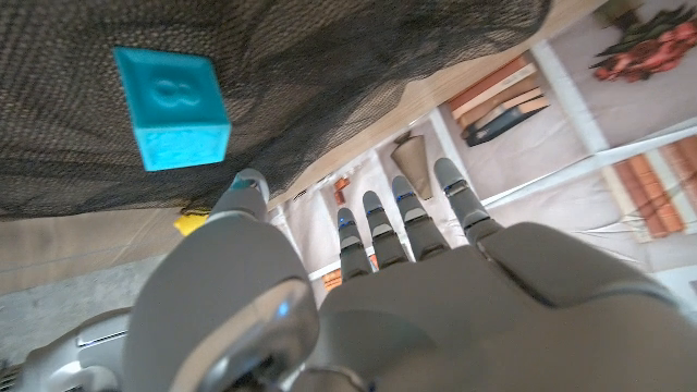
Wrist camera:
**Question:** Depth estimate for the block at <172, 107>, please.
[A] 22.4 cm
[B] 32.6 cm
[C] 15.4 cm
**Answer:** [C] 15.4 cm

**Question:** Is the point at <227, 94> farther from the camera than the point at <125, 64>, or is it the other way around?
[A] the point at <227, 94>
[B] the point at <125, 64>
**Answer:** [A] the point at <227, 94>

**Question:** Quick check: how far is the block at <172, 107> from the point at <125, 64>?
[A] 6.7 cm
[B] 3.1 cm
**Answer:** [B] 3.1 cm

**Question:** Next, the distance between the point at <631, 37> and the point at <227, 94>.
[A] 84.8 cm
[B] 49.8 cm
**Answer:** [B] 49.8 cm

